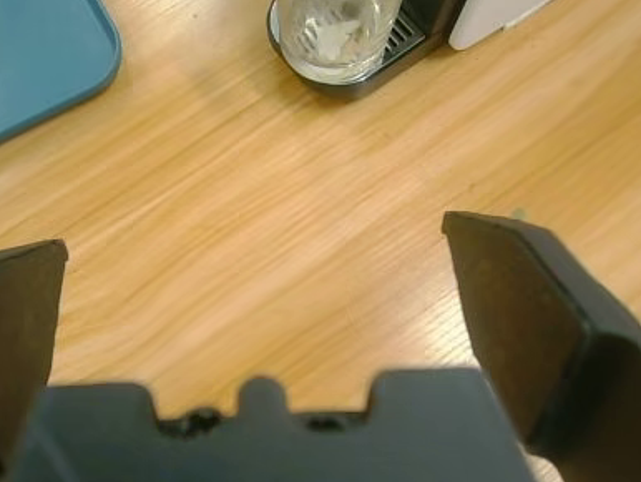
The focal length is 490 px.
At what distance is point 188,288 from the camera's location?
0.284 meters

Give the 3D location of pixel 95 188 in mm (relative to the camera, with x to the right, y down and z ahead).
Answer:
(-141, -33, 297)

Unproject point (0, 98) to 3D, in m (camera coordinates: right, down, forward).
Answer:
(-0.211, -0.095, 0.308)

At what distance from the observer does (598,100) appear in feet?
1.140

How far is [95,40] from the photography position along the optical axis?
32.8 centimetres

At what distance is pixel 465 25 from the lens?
0.320 metres

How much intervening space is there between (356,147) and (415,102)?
0.050 metres

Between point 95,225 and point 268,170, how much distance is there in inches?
4.44

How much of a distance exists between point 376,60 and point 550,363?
25.6 cm

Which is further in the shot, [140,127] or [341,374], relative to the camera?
[140,127]

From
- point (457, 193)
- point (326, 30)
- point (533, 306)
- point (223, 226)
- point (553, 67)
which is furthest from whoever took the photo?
point (553, 67)

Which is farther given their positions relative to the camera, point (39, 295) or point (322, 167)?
point (322, 167)

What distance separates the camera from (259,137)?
1.046ft

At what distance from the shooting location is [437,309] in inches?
11.59

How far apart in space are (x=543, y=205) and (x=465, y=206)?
0.152 feet

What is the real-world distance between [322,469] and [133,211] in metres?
0.276

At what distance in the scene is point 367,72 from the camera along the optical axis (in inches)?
12.22

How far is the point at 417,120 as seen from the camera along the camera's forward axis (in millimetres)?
332

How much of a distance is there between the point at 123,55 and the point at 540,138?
275mm

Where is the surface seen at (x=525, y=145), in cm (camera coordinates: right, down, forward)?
(12.6, -5.8, 33.3)

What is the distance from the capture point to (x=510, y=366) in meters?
0.095

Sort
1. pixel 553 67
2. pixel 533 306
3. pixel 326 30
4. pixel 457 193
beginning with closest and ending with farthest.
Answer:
pixel 533 306
pixel 326 30
pixel 457 193
pixel 553 67

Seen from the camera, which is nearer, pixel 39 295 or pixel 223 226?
pixel 39 295
